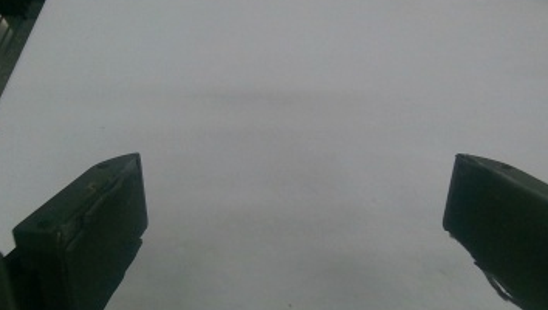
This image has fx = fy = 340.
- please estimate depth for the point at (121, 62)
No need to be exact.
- 6 inches
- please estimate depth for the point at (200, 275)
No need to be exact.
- 4 inches
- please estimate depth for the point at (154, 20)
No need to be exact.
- 7 inches
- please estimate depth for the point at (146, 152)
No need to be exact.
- 5 inches
